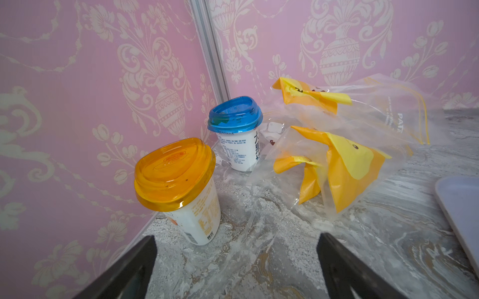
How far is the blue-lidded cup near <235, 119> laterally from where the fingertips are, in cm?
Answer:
Left 0.3 cm
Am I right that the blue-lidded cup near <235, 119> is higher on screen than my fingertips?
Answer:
Yes
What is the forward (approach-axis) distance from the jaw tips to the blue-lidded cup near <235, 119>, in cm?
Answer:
19.0 cm
